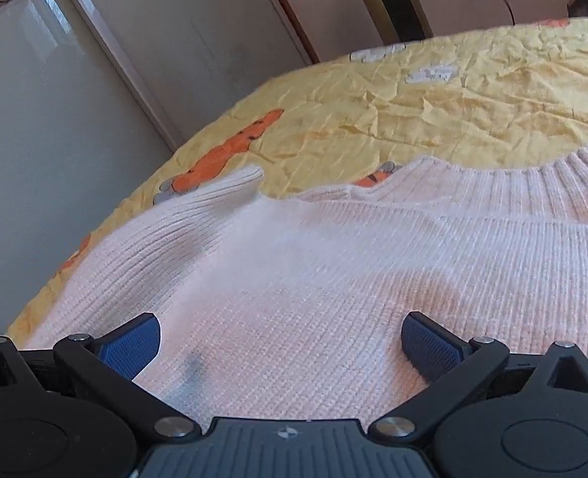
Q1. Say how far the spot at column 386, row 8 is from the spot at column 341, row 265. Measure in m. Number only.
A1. 0.802

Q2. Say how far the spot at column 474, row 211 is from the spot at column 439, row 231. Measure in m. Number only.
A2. 0.026

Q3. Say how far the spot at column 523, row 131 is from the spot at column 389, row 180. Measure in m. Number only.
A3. 0.116

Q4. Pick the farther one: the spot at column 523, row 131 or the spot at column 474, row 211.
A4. spot at column 523, row 131

